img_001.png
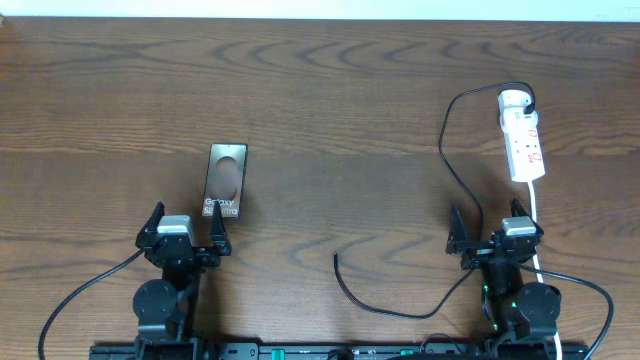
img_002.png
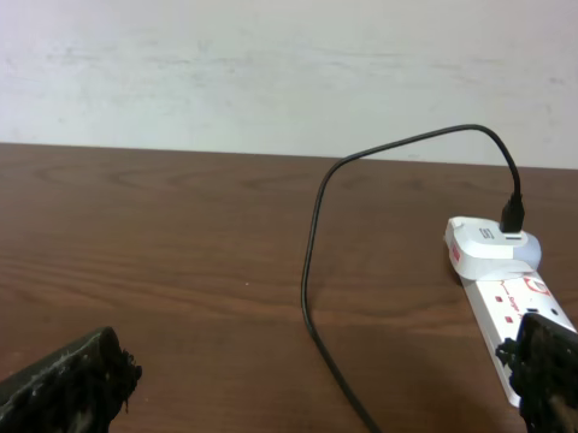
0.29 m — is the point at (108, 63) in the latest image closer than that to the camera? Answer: no
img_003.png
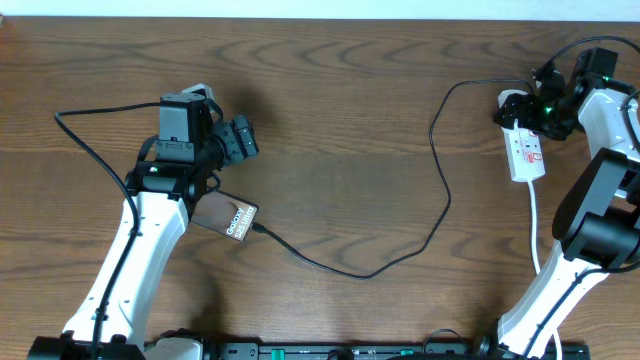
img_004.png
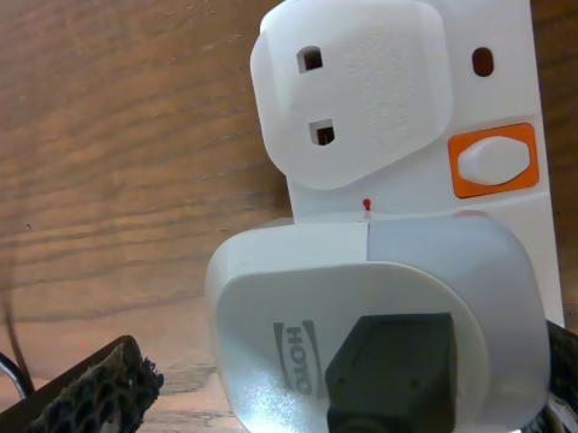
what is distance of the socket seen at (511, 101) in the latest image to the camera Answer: I'd estimate 0.090 m.
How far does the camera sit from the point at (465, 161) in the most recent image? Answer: Maybe 0.092 m.
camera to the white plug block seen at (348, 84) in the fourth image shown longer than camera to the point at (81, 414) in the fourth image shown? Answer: yes
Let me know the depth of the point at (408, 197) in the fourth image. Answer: Roughly 0.097 m.
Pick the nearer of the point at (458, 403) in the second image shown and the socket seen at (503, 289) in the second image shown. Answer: The point at (458, 403) in the second image shown sits closer.
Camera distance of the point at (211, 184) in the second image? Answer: Around 0.532 m.
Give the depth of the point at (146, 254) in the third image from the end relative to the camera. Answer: I'd say 0.403 m.
